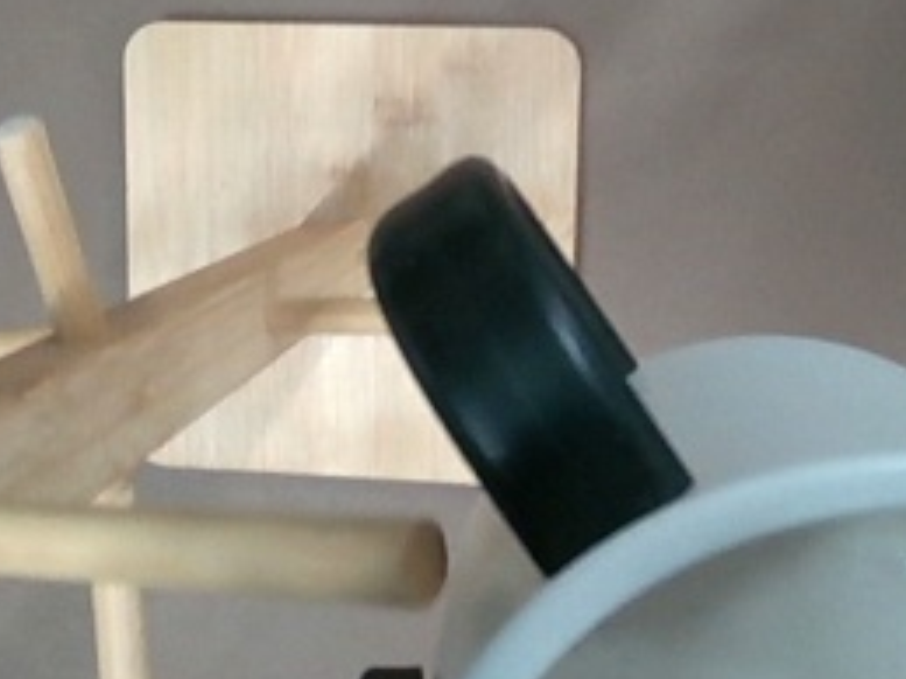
Input: gripper aperture needed for the black loop handle at column 522, row 369?
Output: about 0.017 metres
Input: Sanity check: how long is the black loop handle at column 522, row 369 really?
Output: about 0.036 metres
Input: what's the real distance the black loop handle at column 522, row 369 to the cup at column 820, row 624
Output: about 0.096 metres
